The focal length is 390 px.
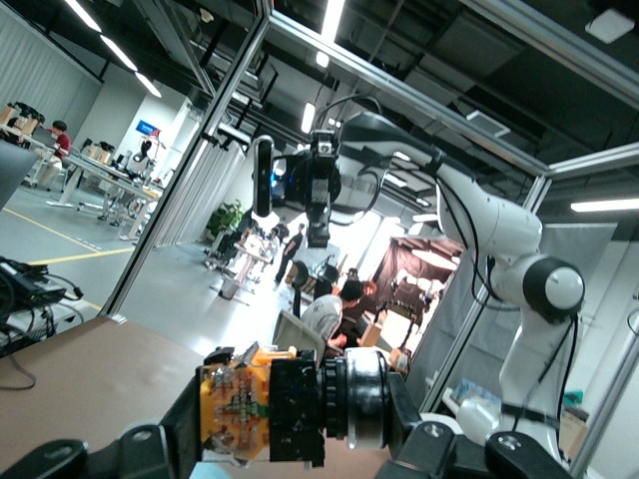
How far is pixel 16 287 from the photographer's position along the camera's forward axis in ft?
3.29

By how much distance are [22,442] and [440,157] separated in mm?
852

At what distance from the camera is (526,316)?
70.7 centimetres

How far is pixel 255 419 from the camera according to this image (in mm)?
132

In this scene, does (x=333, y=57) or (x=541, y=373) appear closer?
(x=541, y=373)

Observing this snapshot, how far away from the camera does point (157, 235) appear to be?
128.6cm

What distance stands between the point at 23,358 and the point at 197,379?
0.98m

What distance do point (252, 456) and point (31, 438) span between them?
0.78 metres

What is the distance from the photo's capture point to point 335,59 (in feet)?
4.26

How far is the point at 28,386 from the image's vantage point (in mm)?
787

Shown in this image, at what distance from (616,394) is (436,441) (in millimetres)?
1296

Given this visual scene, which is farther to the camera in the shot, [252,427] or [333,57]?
[333,57]

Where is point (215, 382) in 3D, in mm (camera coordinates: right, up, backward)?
(-38, -49, -135)

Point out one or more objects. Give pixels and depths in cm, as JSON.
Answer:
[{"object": "switch", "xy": [270, 409], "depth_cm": 13.0}]

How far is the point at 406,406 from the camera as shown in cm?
12.7

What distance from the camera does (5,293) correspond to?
0.97 m

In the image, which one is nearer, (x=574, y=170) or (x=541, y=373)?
(x=541, y=373)

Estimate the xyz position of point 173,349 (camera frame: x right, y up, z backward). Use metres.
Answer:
(-0.494, -0.350, -1.272)
